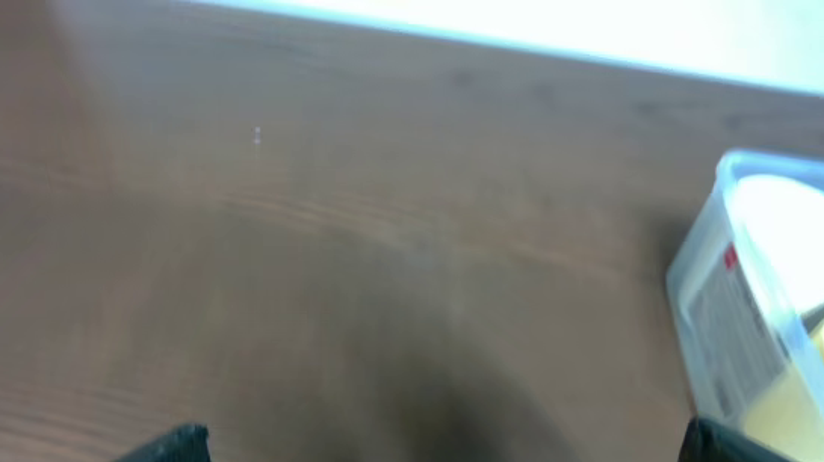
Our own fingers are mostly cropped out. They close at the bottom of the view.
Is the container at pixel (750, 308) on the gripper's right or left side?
right
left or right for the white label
right
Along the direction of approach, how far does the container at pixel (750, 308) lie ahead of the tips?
about 12.4 cm
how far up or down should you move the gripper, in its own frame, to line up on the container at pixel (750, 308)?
down by 4.1 cm
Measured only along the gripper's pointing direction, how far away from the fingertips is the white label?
about 12.3 cm
